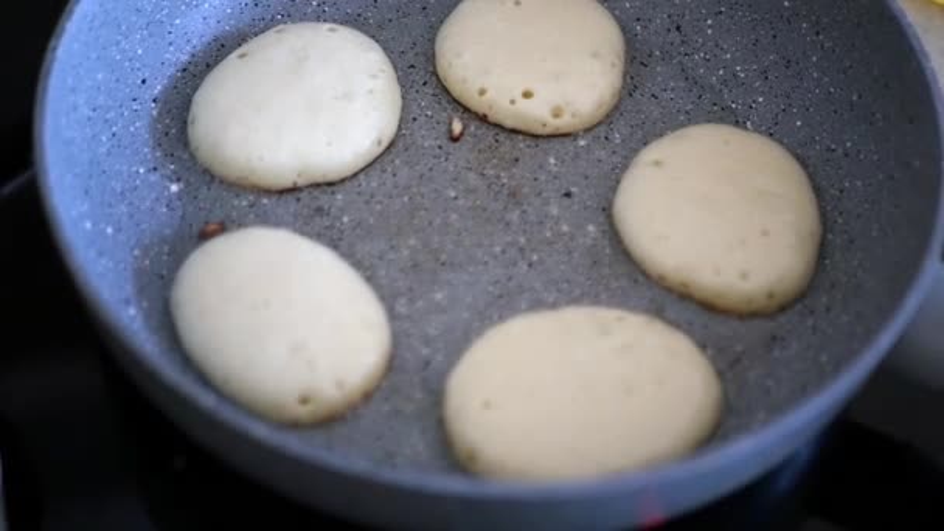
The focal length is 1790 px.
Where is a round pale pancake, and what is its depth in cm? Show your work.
Location: (578, 396)
Opposite edges: (444, 409), (718, 384)
Apparent size = √((718 - 444)² + (409 - 384)²) = 275 px
Actual size ≈ 7.8 cm
Depth = focal length · actual size / apparent size = 1790 · 7.8 / 275 = 50.8 cm
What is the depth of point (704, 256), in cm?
54.8
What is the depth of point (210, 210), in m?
0.57
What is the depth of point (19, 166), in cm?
62.3
